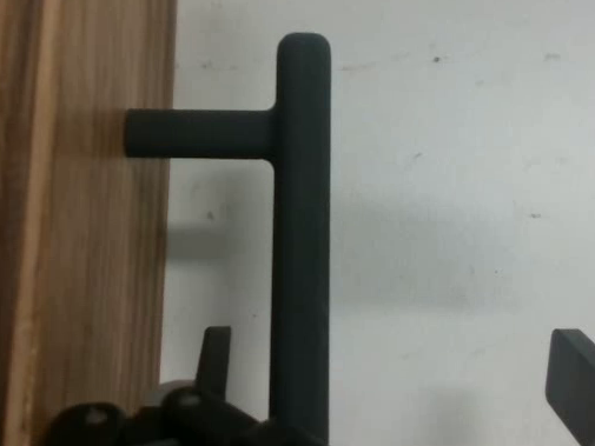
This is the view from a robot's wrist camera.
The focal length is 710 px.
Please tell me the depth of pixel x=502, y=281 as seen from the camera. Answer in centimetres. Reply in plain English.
Along the camera's viewing axis, pixel x=502, y=281 is 25.5 centimeters out.

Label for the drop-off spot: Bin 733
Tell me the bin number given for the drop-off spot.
The drop-off spot is bin 733.

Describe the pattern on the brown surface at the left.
Streaky wood grain

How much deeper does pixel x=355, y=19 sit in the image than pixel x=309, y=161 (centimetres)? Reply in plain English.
Measured from the camera, pixel x=355, y=19 sits behind pixel x=309, y=161 by 9.0 centimeters.

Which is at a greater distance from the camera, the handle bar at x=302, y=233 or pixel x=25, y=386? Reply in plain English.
Between the handle bar at x=302, y=233 and pixel x=25, y=386, the object deeper in the scene is the handle bar at x=302, y=233.

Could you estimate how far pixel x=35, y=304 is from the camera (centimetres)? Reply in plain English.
The camera's distance to pixel x=35, y=304 comes out to 12.8 centimeters.

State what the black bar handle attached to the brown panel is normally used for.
It is normally gripped to pull open a drawer or door.

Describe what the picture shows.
A black bar handle sticks out from a brown wood-grain panel over a pale, speckled surface, with dark gripper parts at the bottom and right edges.

